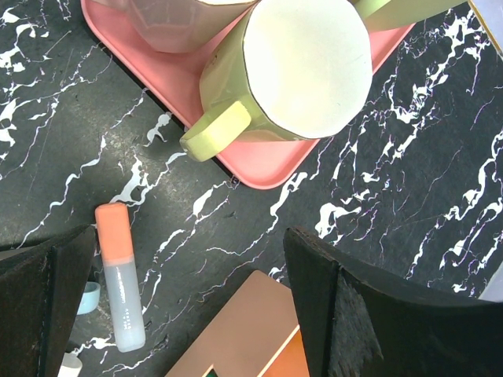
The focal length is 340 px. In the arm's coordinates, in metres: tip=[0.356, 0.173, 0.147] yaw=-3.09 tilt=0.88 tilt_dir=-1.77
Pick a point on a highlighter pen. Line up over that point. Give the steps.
Highlighter pen: at (112, 221)
Where the gripper would land: (144, 209)
Offset right in the picture ≈ -0.026 m
Offset up in the picture ≈ -0.008 m
Picture right, in the arm's axes = (cos(yaw), sin(yaw)) = (cos(-3.09), sin(-3.09)) = (-0.999, -0.052)
Picture up, in the arm's axes = (-sin(yaw), cos(yaw)) = (0.052, -0.999)
Move = offset right · picture right + offset up · picture up = -0.026 · (-0.999, -0.052) + (-0.008) · (0.052, -0.999) = (0.026, 0.009) m
Target = tip + move = (0.356, 0.173) + (0.026, 0.009) = (0.382, 0.182) m
Length of the move = √(0.026² + 0.009²) = 0.028 m
Lined up before moving (within 0.02 m)? 0.028 ≥ 0.02, so no
